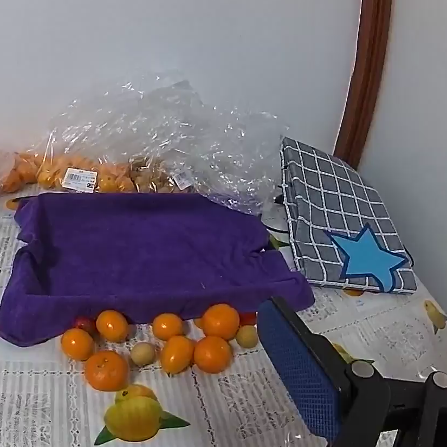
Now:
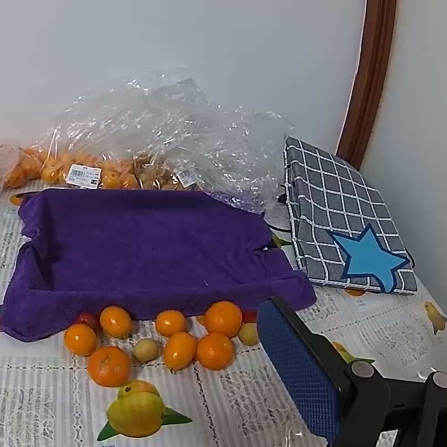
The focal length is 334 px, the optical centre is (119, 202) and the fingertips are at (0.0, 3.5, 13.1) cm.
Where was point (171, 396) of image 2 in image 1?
[168, 400]
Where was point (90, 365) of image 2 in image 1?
[87, 369]
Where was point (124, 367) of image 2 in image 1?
[121, 371]
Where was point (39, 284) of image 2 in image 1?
[35, 289]
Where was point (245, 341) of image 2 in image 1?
[243, 343]
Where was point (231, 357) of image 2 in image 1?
[229, 360]
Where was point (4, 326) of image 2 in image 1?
[0, 332]
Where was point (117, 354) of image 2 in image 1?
[114, 358]
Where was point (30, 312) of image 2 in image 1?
[26, 317]
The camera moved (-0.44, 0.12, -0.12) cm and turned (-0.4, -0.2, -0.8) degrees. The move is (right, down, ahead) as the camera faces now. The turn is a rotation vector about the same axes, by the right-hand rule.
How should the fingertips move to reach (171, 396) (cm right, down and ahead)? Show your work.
Match in image 1: (168, 400)
Lens distortion: too large to triangulate
Estimated depth ≈ 28.2 cm
Right of the camera ≈ 5.1 cm
Down from the camera ≈ 18.8 cm
Offset = (right, down, depth) - fingertips = (5.1, 18.8, 28.2) - (0.0, 3.5, 13.1) = (5.1, 15.3, 15.1) cm
Would closing now pinch that exact spot? no
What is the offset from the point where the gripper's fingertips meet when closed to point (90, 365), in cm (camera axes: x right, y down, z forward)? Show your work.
Match in image 1: (87, 369)
Lens distortion: too large to triangulate
Estimated depth ≈ 28.6 cm
Right of the camera ≈ -2.7 cm
Down from the camera ≈ 15.3 cm
Offset = (right, down, depth) - fingertips = (-2.7, 15.3, 28.6) - (0.0, 3.5, 13.1) = (-2.7, 11.8, 15.5) cm
Would closing now pinch that exact spot? no
